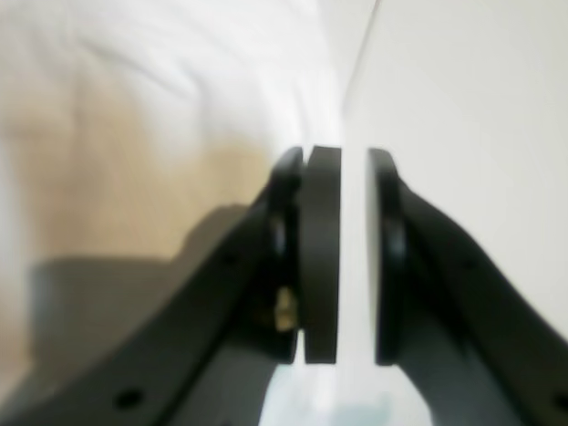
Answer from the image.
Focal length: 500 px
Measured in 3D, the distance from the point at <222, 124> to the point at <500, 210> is 14.0 centimeters.
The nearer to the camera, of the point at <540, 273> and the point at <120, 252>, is the point at <120, 252>.
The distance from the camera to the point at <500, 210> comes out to 23.9 centimeters.
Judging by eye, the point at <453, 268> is 7.9 centimeters from the camera.
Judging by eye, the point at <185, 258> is 20.6 centimeters from the camera.
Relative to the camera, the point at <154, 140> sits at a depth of 20.6 centimeters.
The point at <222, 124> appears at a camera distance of 21.2 centimeters.
